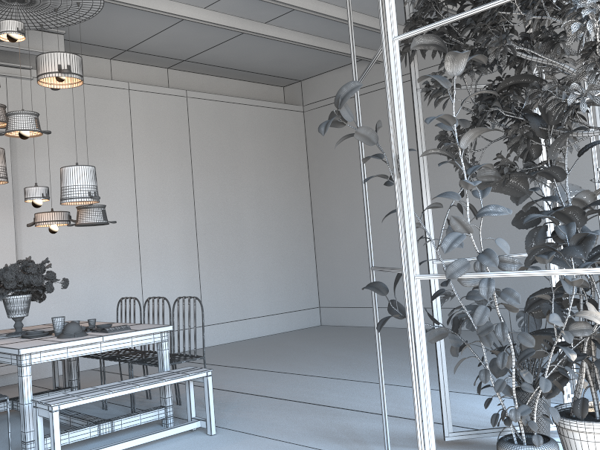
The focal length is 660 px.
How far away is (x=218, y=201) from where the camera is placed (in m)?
10.2

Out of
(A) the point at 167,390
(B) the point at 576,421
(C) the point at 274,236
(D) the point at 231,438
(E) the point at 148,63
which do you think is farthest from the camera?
(C) the point at 274,236

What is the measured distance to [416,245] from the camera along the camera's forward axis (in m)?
3.06

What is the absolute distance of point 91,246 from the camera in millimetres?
8582

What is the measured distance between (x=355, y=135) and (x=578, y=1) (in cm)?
117

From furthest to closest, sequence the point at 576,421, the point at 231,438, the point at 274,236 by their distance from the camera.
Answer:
1. the point at 274,236
2. the point at 231,438
3. the point at 576,421

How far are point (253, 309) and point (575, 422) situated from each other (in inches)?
294

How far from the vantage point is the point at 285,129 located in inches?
446

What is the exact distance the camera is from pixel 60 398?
13.8ft

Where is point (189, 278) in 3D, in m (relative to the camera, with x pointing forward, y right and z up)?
(9.65, -1.62, -0.79)

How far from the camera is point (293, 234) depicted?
11240mm

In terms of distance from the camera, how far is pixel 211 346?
9826 millimetres

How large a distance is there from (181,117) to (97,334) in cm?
542

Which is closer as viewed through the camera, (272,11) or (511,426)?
(511,426)

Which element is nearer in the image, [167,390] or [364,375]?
[167,390]

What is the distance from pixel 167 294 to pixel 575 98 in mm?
7462

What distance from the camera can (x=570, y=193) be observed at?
3.97m

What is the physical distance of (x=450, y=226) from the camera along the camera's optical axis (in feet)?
9.35

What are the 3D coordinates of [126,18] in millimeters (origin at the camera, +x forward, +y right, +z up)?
(8002, -2133, 2545)

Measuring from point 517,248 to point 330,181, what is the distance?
3501 mm

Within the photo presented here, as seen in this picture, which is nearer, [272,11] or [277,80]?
[272,11]

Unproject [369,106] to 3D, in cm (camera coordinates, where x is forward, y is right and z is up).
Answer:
(1065, 111, 191)

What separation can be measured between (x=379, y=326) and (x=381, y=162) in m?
7.27
